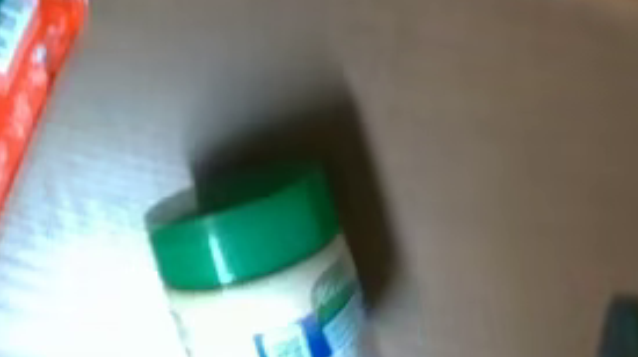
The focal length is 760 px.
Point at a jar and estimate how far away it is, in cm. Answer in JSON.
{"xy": [267, 302], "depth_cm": 24.3}
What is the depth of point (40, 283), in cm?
31.9
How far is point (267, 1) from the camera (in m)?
0.296
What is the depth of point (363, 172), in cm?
30.1
